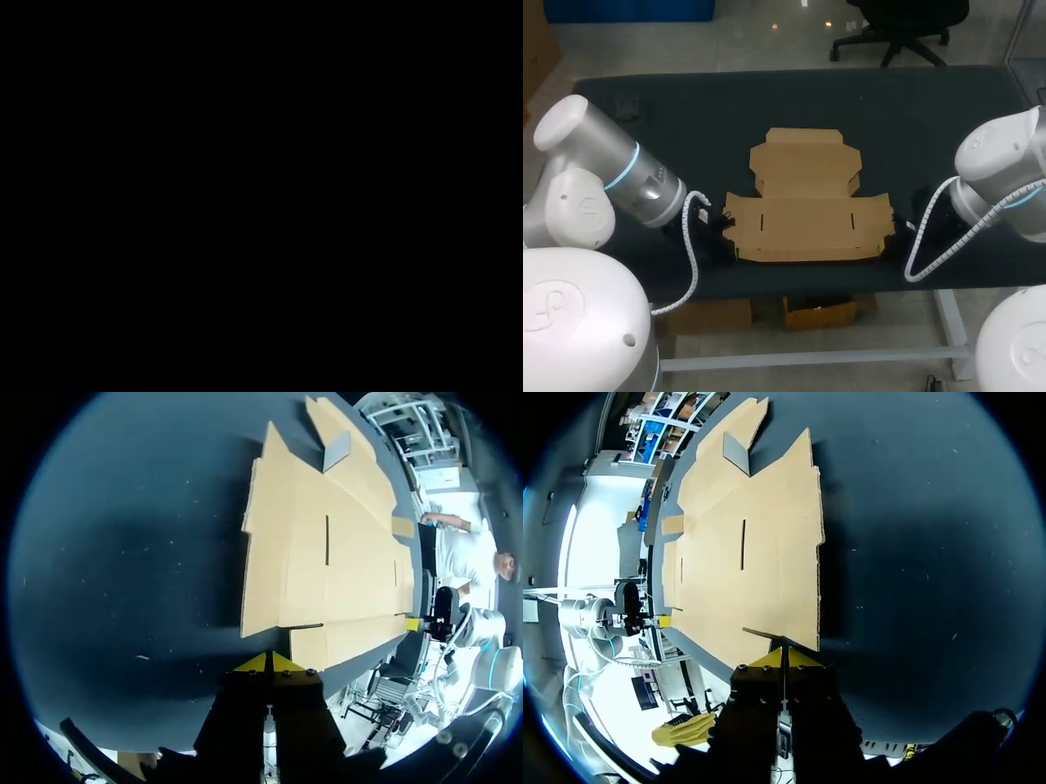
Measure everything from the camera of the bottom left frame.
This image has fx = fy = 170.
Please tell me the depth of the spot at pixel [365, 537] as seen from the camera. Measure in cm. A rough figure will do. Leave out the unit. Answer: 17
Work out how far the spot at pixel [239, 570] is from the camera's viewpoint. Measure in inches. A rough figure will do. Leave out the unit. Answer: 4
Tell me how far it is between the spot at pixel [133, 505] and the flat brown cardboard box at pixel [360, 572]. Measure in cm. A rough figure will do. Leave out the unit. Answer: 20
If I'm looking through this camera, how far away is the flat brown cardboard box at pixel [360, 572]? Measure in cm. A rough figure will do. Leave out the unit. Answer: 17
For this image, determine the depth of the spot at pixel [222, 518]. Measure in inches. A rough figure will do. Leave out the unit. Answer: 3
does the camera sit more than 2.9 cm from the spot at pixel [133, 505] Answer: Yes
